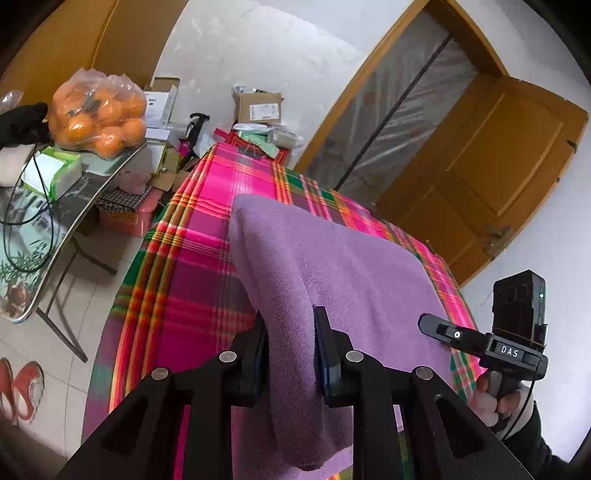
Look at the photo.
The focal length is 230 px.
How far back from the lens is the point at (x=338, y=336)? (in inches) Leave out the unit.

4

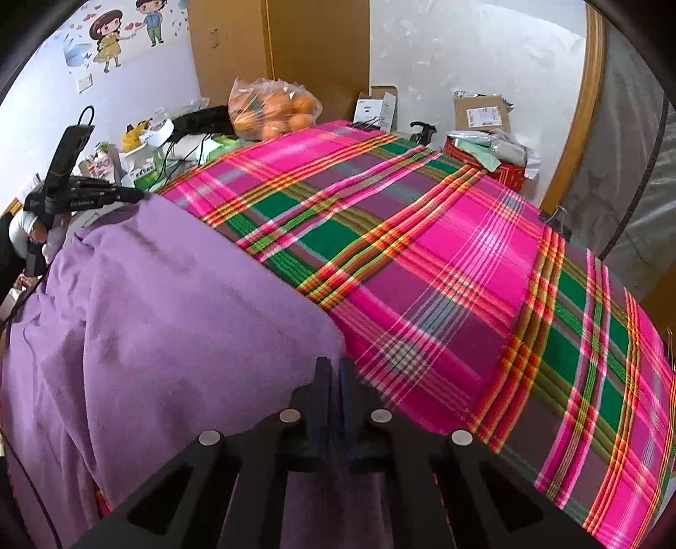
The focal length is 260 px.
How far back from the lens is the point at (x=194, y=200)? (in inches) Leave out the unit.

10

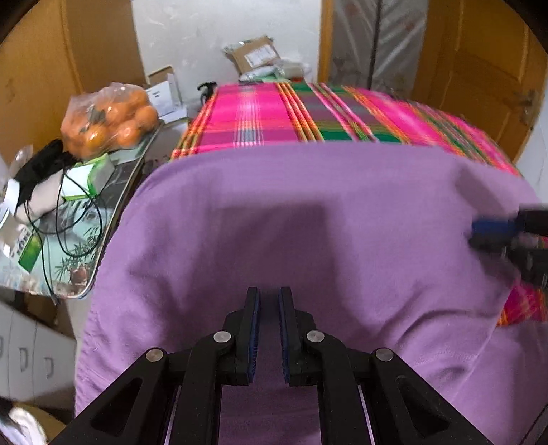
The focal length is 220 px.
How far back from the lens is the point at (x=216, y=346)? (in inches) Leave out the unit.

3

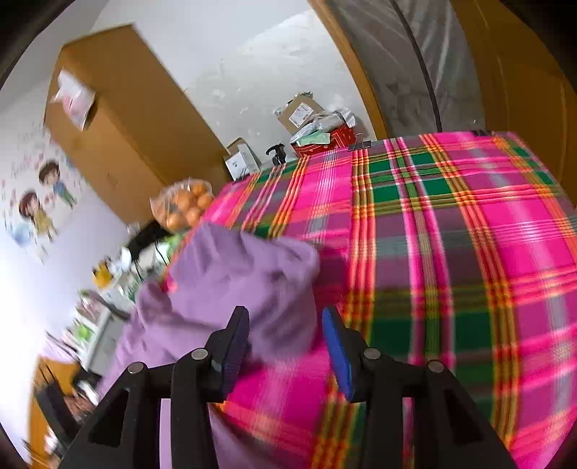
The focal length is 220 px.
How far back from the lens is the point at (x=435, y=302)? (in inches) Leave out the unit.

6

